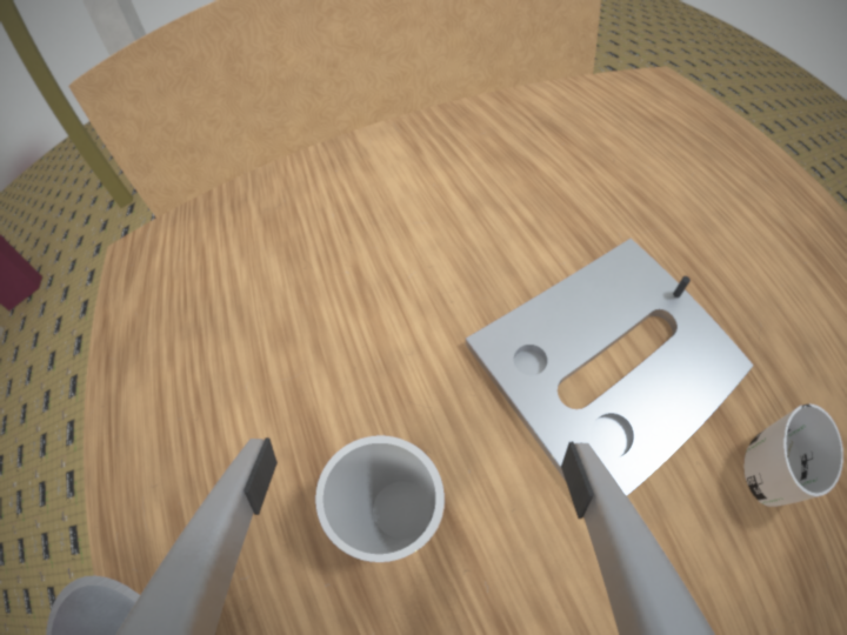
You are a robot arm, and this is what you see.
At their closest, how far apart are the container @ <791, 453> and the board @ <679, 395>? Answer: 33 mm
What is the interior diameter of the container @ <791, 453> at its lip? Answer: 50 mm
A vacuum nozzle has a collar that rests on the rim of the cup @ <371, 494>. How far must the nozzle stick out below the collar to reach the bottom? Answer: 56 mm
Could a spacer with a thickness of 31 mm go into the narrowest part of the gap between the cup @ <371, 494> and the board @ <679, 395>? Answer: Yes
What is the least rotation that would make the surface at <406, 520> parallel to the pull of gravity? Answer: 90 deg
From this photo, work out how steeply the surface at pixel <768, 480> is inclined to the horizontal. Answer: 88 deg
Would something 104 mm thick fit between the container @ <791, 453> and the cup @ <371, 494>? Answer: Yes
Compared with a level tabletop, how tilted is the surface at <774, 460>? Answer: 89 deg
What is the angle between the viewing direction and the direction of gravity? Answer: 33 deg
